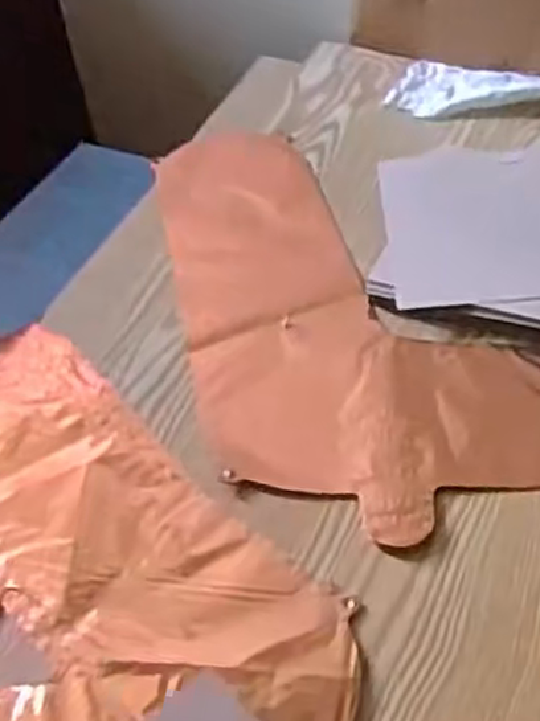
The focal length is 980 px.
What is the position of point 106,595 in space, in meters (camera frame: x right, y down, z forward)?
(-0.089, 0.131, 0.554)

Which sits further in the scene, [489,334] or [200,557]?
[489,334]

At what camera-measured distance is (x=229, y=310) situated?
27.78 inches

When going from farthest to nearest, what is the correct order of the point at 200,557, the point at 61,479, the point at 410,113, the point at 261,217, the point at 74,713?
the point at 410,113 > the point at 261,217 > the point at 61,479 > the point at 200,557 > the point at 74,713

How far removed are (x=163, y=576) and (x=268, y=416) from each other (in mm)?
127

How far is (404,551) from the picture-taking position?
554 millimetres

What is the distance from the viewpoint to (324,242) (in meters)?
0.75

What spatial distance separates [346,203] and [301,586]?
13.85 inches

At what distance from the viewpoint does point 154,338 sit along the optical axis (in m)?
0.70

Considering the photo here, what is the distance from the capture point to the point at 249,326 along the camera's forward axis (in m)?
0.70

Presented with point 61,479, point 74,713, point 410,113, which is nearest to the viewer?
point 74,713

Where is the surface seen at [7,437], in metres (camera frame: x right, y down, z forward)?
(-0.165, 0.049, 0.644)

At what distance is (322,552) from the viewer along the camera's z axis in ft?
1.83

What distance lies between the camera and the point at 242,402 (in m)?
0.65

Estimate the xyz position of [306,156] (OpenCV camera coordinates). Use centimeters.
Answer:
(3.2, -17.1, 82.6)

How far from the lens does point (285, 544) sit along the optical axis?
0.56 metres

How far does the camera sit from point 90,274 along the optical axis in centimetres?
74.6

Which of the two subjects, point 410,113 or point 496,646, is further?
point 410,113

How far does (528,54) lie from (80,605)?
24.23 inches

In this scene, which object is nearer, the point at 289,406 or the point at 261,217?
the point at 289,406

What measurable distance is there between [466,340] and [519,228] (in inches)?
4.39

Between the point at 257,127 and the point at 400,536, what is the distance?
0.44 meters

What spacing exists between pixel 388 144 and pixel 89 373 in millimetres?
335
